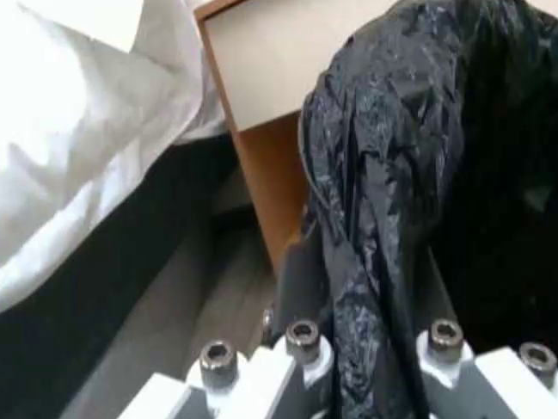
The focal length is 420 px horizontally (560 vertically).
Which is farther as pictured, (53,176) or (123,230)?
(123,230)

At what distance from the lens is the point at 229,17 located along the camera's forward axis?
2.205 ft

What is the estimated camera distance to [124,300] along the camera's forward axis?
0.59m

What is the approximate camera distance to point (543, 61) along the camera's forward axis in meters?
0.15

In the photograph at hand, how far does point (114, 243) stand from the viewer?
573 millimetres

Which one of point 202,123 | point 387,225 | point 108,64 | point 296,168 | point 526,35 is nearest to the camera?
point 387,225

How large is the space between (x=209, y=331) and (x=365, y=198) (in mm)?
783

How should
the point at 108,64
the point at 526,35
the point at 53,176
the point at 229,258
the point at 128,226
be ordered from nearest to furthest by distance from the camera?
the point at 526,35 < the point at 53,176 < the point at 108,64 < the point at 128,226 < the point at 229,258

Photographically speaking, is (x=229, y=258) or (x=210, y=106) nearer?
(x=210, y=106)

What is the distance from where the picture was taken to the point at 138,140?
1.840 feet

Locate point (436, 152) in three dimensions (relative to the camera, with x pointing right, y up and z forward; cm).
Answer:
(4.3, 1.2, 11.1)

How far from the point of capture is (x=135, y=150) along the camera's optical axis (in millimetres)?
556

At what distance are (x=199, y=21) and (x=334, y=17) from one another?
0.22 metres

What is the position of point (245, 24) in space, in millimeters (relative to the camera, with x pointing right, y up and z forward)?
(-50, 215, 667)

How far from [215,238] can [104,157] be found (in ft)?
2.13

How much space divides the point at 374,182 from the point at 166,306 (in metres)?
0.69

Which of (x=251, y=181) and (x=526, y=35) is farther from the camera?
(x=251, y=181)

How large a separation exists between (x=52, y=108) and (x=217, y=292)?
561 millimetres

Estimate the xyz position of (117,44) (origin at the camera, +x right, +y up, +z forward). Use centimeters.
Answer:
(-16.3, 12.5, 44.8)

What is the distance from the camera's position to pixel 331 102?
12.2 centimetres

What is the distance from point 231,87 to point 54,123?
0.32 metres

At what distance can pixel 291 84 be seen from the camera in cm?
67.8

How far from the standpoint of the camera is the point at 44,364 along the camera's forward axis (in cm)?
46.5
